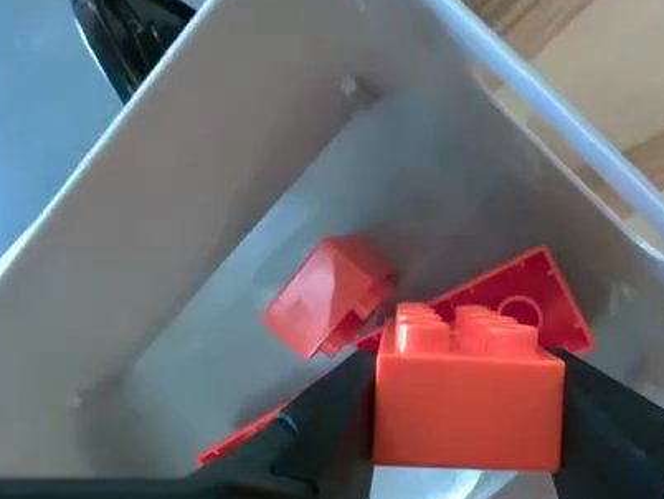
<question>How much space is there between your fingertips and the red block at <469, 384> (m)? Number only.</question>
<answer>0.022</answer>
